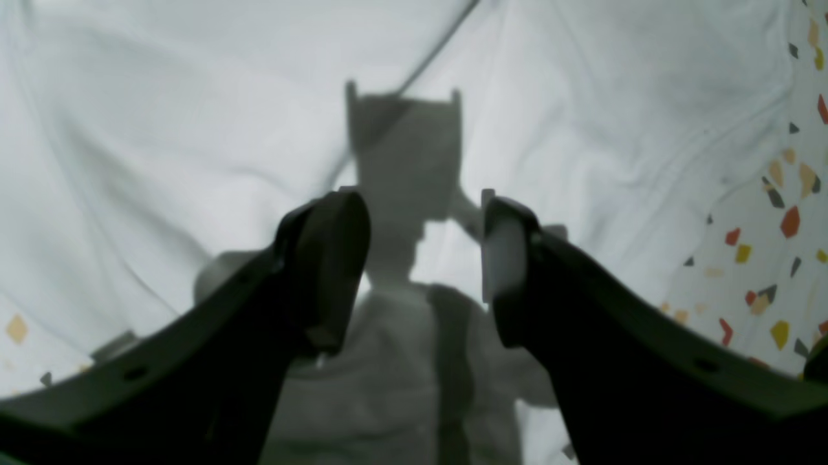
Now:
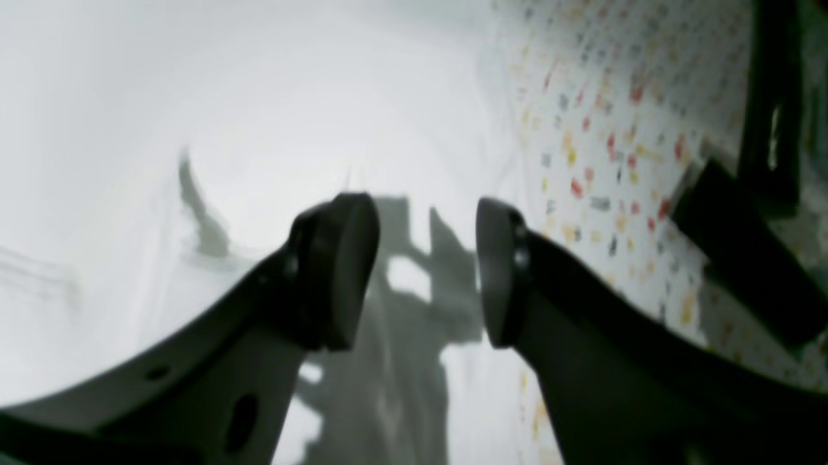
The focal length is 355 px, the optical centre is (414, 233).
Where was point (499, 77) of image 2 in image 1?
out of view
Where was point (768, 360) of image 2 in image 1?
out of view
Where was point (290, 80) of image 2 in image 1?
out of view
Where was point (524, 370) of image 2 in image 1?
hidden
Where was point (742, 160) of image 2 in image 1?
out of view
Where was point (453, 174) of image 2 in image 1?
[662, 32]
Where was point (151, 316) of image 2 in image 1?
[84, 188]
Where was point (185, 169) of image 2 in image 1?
out of view
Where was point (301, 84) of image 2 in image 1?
out of view
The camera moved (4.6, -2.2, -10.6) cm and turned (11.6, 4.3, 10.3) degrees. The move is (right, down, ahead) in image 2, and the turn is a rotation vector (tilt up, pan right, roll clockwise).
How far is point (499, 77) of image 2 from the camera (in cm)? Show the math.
Match in image 1: out of view, so can't triangulate
Depth ≈ 29.1 cm
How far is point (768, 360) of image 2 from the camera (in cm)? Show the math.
Match in image 1: out of view, so can't triangulate
Depth ≈ 32.6 cm
